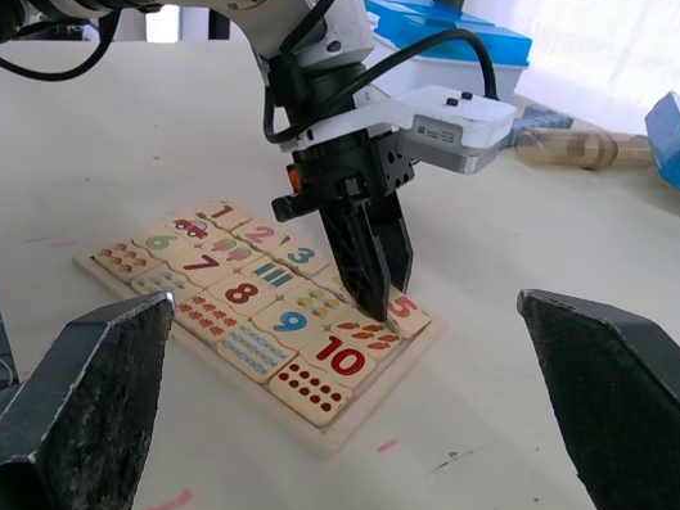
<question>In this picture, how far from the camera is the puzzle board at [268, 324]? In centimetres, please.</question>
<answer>I'd estimate 28 centimetres.</answer>
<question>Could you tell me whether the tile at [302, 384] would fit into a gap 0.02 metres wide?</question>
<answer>no</answer>
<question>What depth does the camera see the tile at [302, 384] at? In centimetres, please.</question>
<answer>It's about 25 centimetres away.</answer>
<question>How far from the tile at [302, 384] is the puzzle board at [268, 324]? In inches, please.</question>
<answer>My estimate is 2 inches.</answer>
